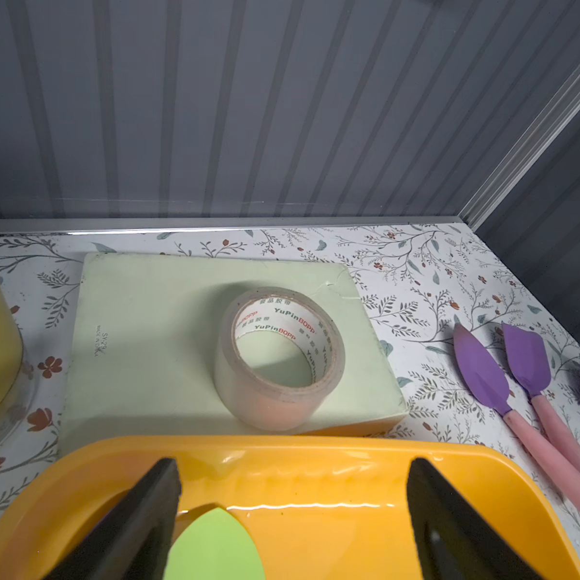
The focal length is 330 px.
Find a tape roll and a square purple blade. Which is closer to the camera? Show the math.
Tape roll: pixel (270, 405), depth: about 22.0 cm
Square purple blade: pixel (525, 347), depth: about 45.0 cm
Depths: 22.0 < 45.0
Answer: tape roll
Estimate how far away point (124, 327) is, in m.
0.254
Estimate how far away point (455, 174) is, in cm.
61.6
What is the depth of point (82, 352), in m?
0.232
